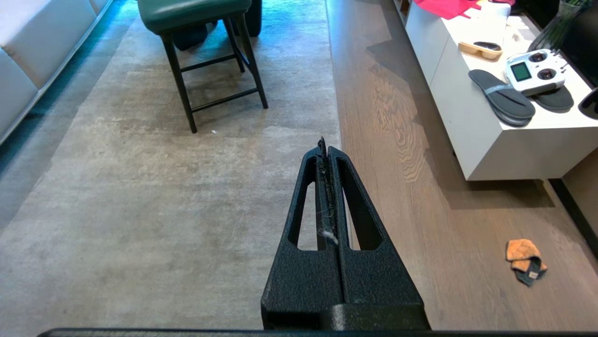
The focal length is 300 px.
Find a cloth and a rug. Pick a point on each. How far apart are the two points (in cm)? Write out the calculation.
Cloth: at (524, 258), depth ~ 110.0 cm
Rug: at (140, 235), depth ~ 125.5 cm
Difference across the image ~ 149.5 cm
Depth difference = 125.5 - 110.0 = 15.5 cm
Total distance = sqrt(difference across the image**2 + depth difference**2) = sqrt(149.5**2 + 15.5**2) = 150.3 cm
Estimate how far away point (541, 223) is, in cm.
121.6
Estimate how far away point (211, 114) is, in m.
1.660
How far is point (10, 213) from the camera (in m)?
1.334
